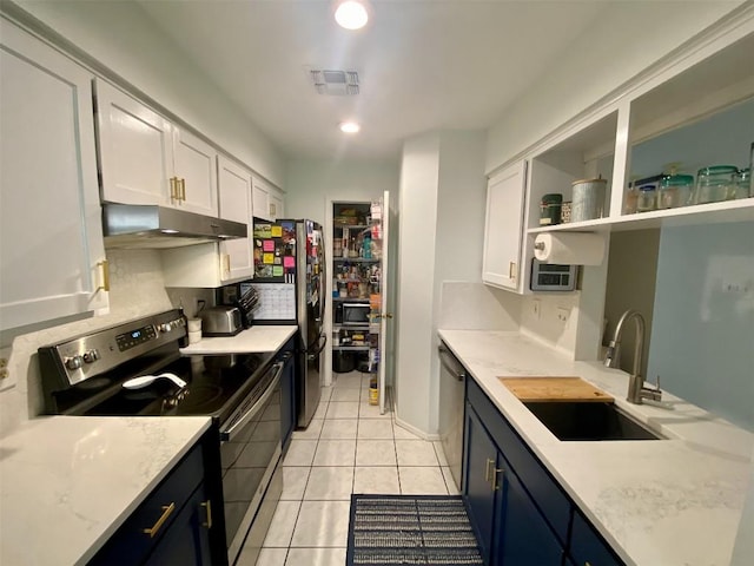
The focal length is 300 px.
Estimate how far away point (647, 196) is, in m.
1.076
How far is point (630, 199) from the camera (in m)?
1.098
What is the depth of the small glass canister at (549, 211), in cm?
157.4
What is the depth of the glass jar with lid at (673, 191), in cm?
98.9
